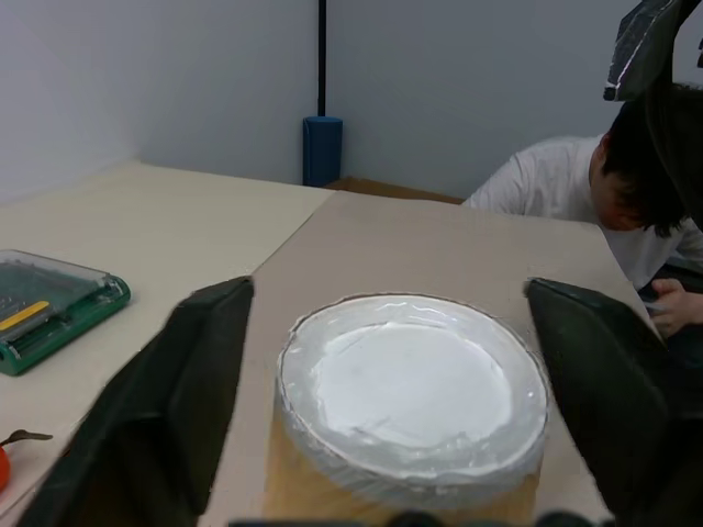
between the top cup located at x=413, y=390 and the point at x=109, y=304 which is further from camera Answer: the point at x=109, y=304
Length of the straight line joining the point at x=376, y=482 and the top cup located at x=413, y=390? Answer: 2.0 cm
What is the distance between the camera and the point at x=661, y=504? Answer: 6.2 cm
Is the point at x=376, y=482 less than 10 cm from the camera? (yes/no) Answer: yes
Please tell me the depth of the point at x=386, y=414 as seen from the camera. Answer: 7.2 cm
Could you tell me how far apart the point at x=109, y=304 and the point at x=661, y=504 really are? Answer: 41.7 cm
